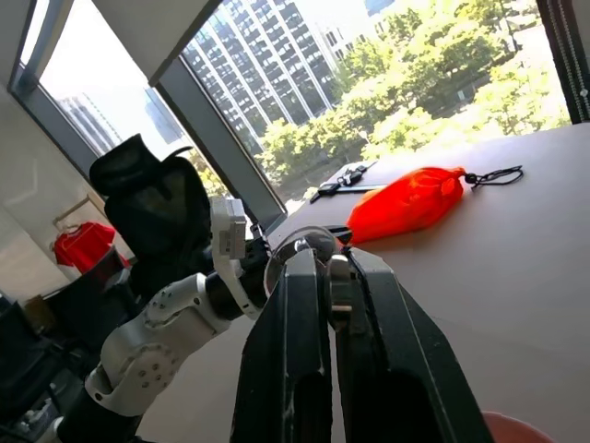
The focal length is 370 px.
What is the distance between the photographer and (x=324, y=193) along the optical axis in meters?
0.848

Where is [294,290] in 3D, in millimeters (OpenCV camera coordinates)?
(1, 14, 75)

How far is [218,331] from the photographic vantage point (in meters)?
0.334

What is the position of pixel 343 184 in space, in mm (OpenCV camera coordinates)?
(117, -90, 833)

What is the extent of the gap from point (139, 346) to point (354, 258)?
279mm

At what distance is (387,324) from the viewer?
6.7cm

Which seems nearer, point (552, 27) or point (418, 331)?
point (418, 331)

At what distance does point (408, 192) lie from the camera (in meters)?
0.525

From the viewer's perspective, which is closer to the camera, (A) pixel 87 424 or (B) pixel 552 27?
(A) pixel 87 424

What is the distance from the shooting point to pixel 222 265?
301mm

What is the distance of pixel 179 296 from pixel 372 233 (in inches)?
12.53

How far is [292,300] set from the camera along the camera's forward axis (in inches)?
2.84

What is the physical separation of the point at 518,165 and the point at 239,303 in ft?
1.466

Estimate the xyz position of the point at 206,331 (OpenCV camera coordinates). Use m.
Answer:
(-0.077, 0.097, 0.326)

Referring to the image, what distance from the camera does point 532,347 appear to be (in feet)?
0.997

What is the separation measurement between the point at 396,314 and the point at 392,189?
0.500m

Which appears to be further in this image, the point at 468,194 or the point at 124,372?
the point at 468,194

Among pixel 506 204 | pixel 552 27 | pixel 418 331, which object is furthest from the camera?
pixel 552 27

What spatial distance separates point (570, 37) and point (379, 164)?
0.391 m

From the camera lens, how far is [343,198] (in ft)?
2.582

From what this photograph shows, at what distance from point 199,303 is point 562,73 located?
2.464 feet

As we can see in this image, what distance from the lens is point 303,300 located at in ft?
0.237

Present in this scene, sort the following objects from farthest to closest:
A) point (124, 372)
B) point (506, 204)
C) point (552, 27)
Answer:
1. point (552, 27)
2. point (506, 204)
3. point (124, 372)
